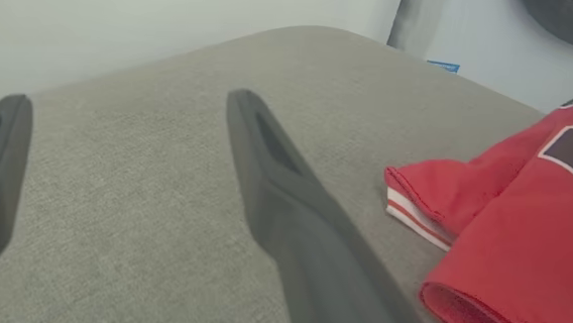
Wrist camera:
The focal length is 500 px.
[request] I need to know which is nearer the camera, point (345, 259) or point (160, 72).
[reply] Point (345, 259)
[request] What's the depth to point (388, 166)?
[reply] Roughly 0.394 meters
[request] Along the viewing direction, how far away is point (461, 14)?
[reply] Roughly 1.093 meters
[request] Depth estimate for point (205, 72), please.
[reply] Roughly 0.466 meters
